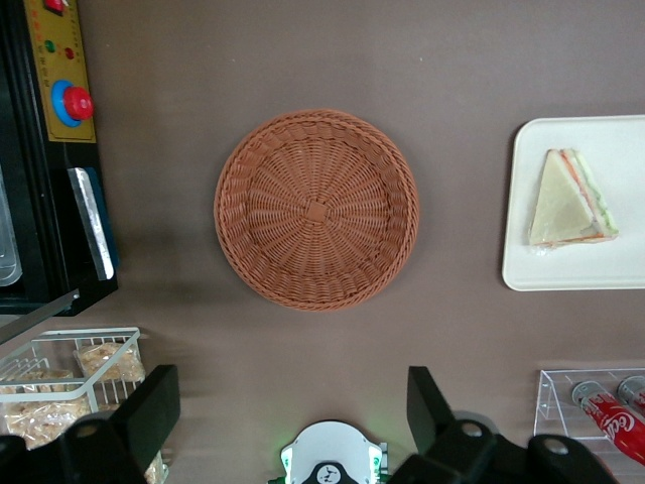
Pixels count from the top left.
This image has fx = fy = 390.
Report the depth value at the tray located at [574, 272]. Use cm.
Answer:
Estimated at 62.8 cm.
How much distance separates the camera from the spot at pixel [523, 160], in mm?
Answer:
582 mm or so.
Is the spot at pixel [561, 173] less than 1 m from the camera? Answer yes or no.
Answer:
Yes.
